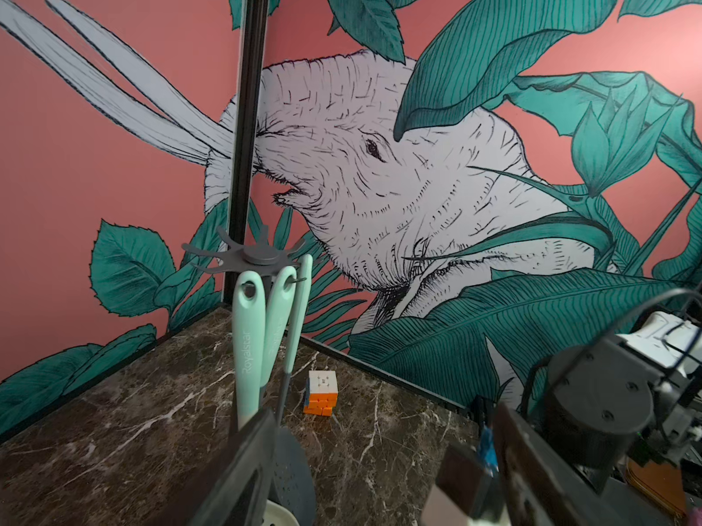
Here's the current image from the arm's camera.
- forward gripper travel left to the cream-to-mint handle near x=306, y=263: 5.9 inches
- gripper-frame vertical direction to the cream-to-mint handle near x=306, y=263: down
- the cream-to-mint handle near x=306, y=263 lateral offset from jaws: 2.4 inches to the left
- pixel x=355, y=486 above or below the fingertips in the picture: below
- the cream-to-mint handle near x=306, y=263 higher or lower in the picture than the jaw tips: higher
